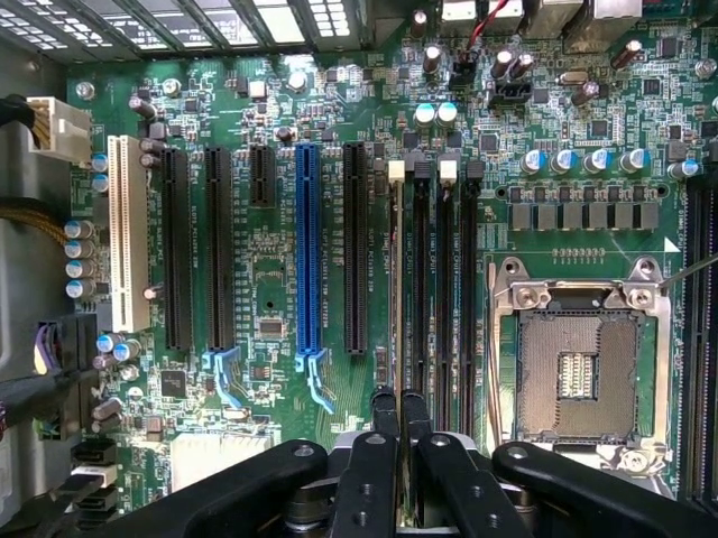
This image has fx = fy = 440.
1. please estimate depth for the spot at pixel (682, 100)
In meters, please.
I'd estimate 0.182m.
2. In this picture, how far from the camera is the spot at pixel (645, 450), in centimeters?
Looks like 18.7cm.
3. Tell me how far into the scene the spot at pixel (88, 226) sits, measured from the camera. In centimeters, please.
Around 20.2cm.
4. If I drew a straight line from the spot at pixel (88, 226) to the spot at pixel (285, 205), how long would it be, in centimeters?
They're about 9.3cm apart.
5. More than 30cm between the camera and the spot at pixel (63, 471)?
nope
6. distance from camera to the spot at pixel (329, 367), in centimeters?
I'd estimate 20.0cm.
